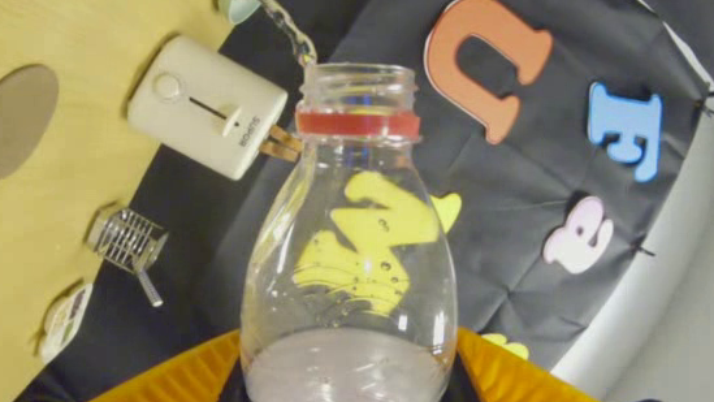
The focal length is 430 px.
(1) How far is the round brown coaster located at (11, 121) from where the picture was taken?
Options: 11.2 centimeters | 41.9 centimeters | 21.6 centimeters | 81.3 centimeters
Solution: 21.6 centimeters
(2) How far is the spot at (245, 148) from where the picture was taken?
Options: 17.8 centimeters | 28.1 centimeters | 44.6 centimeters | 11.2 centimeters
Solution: 44.6 centimeters
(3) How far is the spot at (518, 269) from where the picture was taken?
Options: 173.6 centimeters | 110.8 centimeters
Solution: 110.8 centimeters
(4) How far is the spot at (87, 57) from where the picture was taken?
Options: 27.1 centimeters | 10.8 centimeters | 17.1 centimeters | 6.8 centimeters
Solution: 27.1 centimeters
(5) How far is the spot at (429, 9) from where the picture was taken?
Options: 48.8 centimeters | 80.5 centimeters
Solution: 80.5 centimeters
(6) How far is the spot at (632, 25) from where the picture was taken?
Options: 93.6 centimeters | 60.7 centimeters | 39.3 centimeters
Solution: 93.6 centimeters
